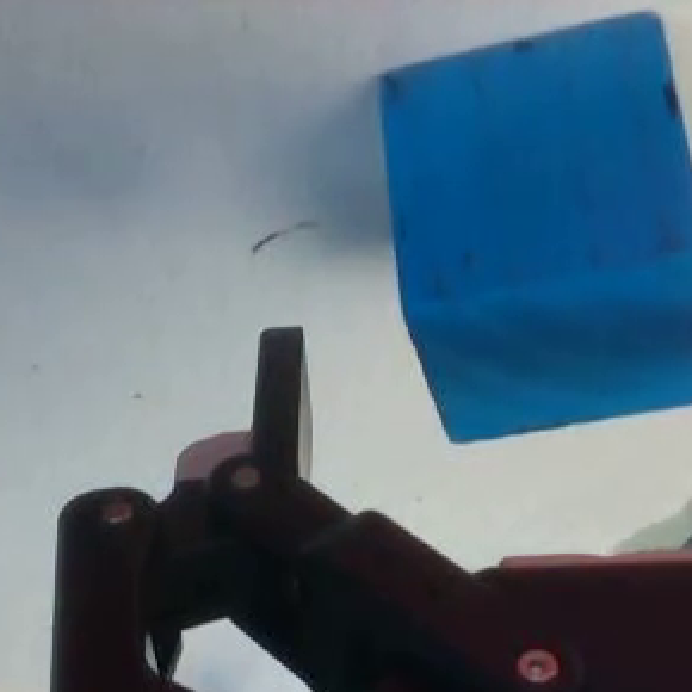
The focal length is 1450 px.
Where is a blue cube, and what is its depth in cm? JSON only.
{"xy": [550, 223], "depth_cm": 23.6}
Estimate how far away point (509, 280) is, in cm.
23.4
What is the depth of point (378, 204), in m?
0.291
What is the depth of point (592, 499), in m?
0.413
